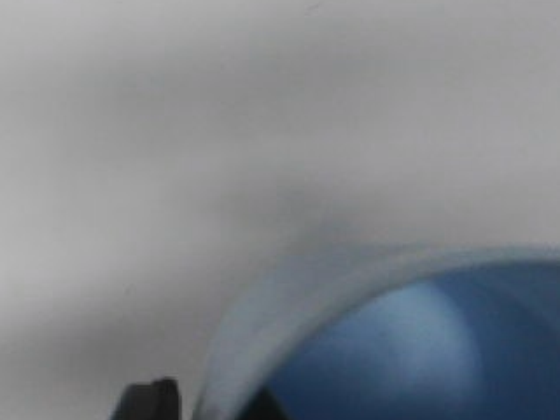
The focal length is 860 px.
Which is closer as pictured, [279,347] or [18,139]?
[279,347]

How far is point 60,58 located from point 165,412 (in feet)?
0.387

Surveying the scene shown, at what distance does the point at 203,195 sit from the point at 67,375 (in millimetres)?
54

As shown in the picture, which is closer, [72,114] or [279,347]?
[279,347]

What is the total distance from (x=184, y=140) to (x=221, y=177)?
12 millimetres

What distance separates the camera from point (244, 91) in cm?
20.3

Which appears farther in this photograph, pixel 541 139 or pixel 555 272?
pixel 541 139

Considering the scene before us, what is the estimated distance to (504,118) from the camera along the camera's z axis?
214mm

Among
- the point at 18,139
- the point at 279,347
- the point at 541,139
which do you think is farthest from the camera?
the point at 541,139

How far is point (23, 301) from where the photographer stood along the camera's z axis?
19.8cm

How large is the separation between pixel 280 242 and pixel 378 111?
0.039 meters

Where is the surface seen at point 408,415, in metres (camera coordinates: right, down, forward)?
(0.028, 0.045, 0.189)

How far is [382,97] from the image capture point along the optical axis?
0.209 metres

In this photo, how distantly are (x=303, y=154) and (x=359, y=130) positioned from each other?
1.4 centimetres

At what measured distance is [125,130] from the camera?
199mm

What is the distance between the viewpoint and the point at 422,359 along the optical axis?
0.626 ft

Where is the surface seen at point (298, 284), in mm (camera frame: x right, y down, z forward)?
(4, 17, 196)

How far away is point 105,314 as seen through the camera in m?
0.202

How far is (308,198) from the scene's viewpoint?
0.208 m

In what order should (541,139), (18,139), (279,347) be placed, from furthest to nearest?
(541,139)
(18,139)
(279,347)

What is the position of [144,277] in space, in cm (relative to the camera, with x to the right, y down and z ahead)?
(-3.2, 1.6, 20.3)

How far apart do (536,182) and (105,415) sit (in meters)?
0.118

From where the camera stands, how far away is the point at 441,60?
210mm
